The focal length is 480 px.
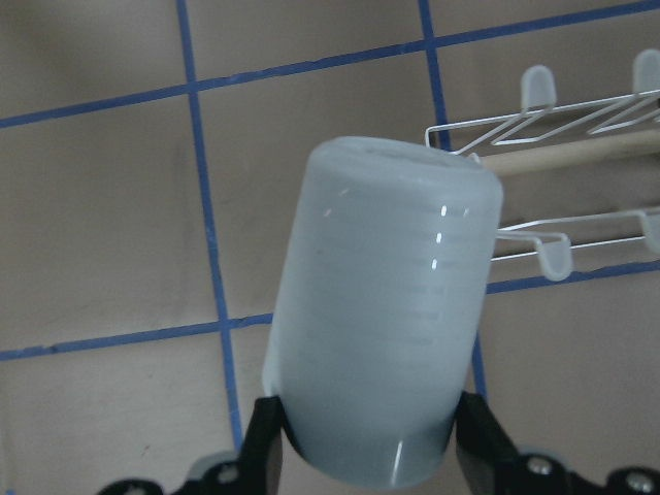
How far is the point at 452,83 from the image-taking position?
18.15 inches

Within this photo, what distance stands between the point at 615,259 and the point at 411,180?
40.5 centimetres

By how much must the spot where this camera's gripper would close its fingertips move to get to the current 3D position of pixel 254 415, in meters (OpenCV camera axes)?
(-0.035, -0.008, -0.017)

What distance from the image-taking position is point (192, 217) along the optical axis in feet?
1.581

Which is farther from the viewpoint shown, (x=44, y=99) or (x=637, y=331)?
(x=44, y=99)

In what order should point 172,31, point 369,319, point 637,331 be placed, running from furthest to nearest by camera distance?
point 172,31, point 637,331, point 369,319

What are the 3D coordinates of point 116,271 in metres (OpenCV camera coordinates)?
(-0.220, 0.024, 0.488)

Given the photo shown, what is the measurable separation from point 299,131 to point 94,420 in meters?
0.359

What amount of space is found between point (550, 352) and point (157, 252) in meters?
0.394

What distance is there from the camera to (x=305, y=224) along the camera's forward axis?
0.137 m

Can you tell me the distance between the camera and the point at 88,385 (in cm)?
48.9

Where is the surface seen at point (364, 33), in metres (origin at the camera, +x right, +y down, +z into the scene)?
(0.032, -0.209, 0.469)

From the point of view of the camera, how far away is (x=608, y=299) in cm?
44.6

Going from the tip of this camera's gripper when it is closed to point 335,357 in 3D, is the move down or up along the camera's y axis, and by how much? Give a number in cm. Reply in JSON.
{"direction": "up", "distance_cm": 2.7}

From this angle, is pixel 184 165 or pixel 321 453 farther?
pixel 184 165

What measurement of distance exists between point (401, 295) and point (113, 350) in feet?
1.452

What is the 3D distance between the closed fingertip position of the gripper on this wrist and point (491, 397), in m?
0.336

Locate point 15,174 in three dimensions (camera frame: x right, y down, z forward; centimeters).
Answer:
(-33.0, -7.6, 49.9)

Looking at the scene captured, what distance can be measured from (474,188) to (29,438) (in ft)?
1.808

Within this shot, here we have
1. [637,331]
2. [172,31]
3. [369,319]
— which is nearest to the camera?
[369,319]

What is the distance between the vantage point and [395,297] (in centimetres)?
12.7

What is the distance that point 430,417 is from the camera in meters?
0.138

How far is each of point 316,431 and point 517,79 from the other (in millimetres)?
422

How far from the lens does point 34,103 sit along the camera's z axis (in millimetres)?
498

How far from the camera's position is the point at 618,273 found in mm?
445

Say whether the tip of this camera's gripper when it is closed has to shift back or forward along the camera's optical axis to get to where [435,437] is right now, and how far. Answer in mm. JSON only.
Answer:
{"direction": "back", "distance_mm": 19}

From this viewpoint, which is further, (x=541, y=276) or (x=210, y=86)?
(x=210, y=86)
